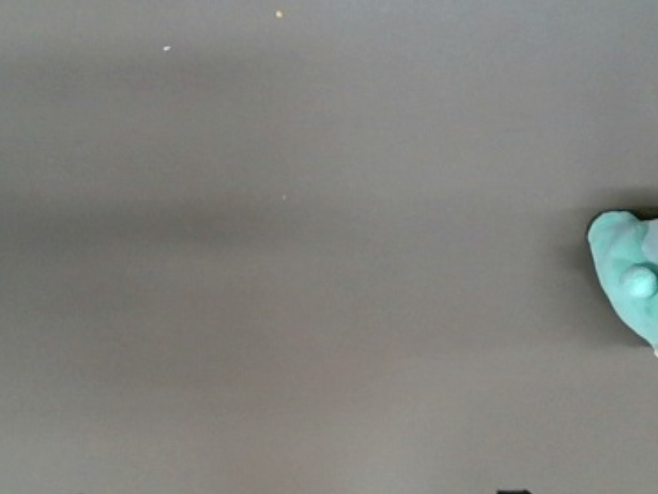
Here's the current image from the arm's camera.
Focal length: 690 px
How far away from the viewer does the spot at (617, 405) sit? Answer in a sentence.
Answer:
Along the camera's viewing axis, the spot at (617, 405) is 60.5 cm out.
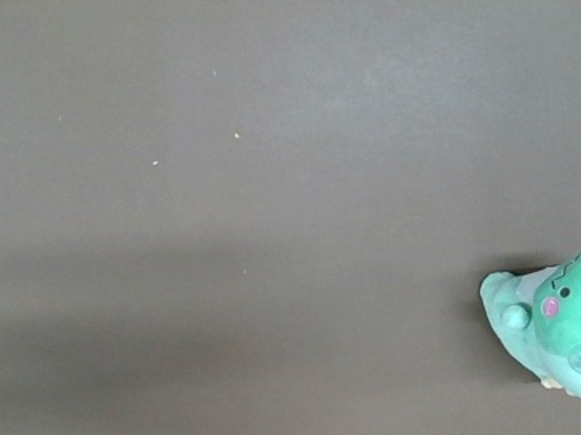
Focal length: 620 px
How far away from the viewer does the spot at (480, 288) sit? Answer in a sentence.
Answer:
Along the camera's viewing axis, the spot at (480, 288) is 62.3 cm out.
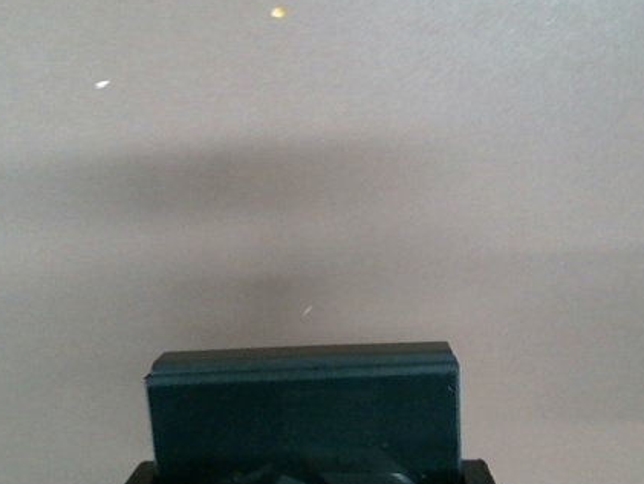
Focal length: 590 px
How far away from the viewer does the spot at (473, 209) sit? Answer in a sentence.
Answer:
Along the camera's viewing axis, the spot at (473, 209) is 26.4 cm out.
